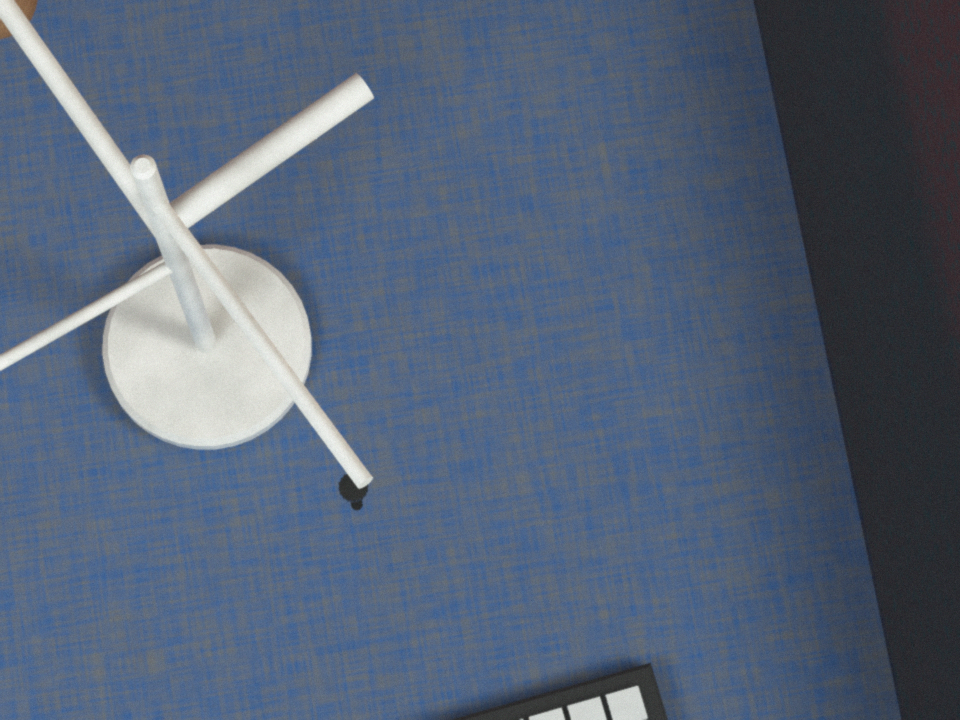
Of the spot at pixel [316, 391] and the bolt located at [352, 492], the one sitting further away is the spot at pixel [316, 391].
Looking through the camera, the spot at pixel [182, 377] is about 1.43 m away.
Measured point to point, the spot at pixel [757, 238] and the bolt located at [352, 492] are 0.37 m apart.
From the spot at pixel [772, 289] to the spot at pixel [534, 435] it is 0.14 m.
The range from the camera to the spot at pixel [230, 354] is 1.44 m.
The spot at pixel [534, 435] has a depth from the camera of 1.44 m.
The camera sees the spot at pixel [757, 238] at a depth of 1.47 m.
